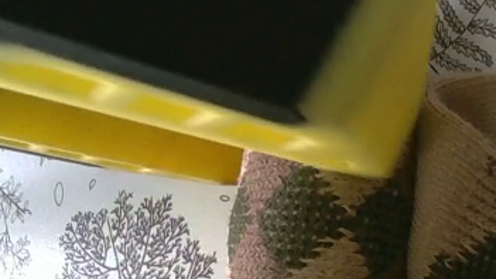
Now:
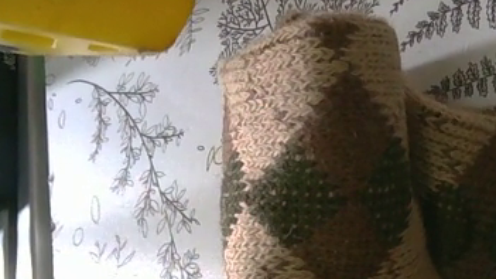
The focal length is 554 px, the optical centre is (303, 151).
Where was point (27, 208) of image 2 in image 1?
out of view
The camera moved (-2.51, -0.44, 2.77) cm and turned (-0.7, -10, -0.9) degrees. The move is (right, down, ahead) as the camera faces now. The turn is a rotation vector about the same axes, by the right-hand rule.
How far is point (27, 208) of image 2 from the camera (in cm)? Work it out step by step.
Same point in image 1: out of view, so can't triangulate
Depth ≈ 21.8 cm
